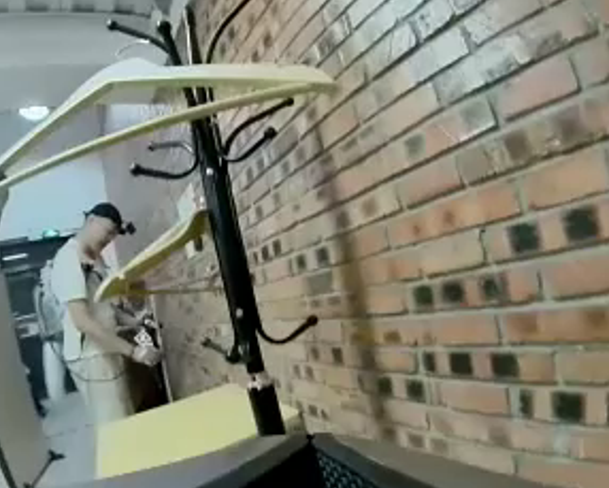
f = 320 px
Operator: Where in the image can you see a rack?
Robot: (220, 233)
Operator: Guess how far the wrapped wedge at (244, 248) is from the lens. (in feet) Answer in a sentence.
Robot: I can't see the wrapped wedge here.
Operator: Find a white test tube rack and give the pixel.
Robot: This image doesn't seem to have a white test tube rack in it.
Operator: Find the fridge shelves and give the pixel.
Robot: I can't find the fridge shelves in this picture.
